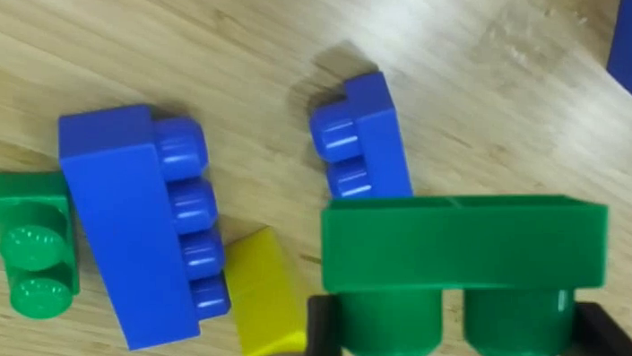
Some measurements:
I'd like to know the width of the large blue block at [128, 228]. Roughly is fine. 6 cm
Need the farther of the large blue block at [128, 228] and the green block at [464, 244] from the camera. the large blue block
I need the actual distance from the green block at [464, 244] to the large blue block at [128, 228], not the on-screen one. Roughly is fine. 19 cm
